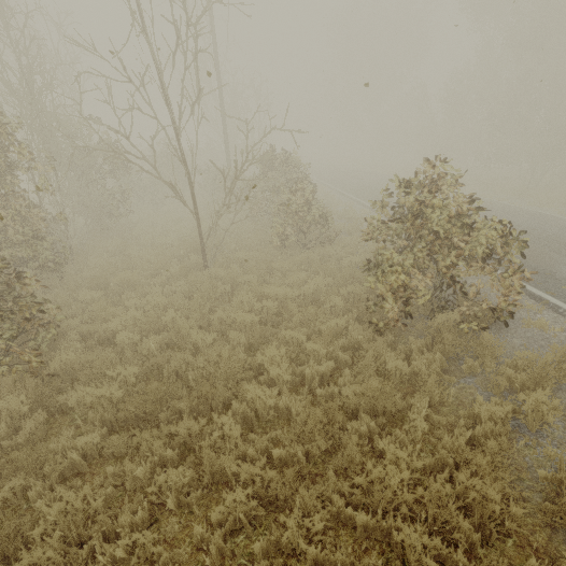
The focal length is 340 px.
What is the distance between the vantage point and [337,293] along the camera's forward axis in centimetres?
857

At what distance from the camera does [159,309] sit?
8.66m

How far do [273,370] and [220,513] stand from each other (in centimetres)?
239

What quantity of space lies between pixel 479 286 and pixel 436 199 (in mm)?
2166

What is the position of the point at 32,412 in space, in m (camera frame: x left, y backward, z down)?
(3.87, -5.33, 2.02)

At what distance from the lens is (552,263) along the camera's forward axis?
9.93 m

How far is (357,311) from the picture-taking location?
25.3ft

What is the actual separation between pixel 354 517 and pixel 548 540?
208cm

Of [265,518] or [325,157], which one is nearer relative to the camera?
[265,518]

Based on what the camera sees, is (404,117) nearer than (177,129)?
No

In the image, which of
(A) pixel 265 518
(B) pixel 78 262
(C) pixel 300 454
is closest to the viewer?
(A) pixel 265 518

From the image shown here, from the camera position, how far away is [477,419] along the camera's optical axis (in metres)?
4.83

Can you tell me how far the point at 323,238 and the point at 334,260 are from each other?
8.17 ft

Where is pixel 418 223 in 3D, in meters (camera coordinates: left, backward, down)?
(-2.79, -7.10, -1.21)

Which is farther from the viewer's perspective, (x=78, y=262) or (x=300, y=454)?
(x=78, y=262)

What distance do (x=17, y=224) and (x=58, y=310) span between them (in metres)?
3.57

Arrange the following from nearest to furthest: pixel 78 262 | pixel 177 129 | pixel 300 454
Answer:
pixel 300 454
pixel 177 129
pixel 78 262

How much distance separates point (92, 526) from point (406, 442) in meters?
3.89

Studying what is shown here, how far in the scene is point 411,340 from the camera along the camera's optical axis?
21.9 feet

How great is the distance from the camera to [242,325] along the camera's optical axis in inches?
289

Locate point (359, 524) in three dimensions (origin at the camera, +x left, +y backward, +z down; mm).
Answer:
(-835, -3529, 2616)
